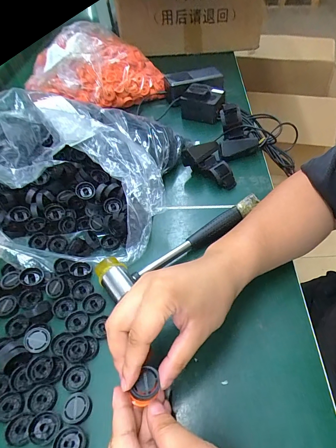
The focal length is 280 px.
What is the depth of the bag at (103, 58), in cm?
65.3
